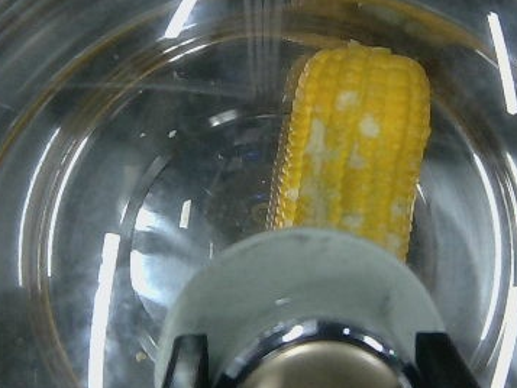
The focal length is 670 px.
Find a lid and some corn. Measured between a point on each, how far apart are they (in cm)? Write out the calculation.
Lid: pixel (86, 149), depth ≈ 24.0 cm
Corn: pixel (355, 135), depth ≈ 22.9 cm
Gap across the image ≈ 9.5 cm
Depth gap = 24.0 - 22.9 = 1.1 cm
Distance = √(gap across the image² + depth gap²) = √(9.5² + 1.1²) = 9.6 cm
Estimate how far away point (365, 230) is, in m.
0.23
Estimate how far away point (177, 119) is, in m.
0.26
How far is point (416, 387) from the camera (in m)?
0.13
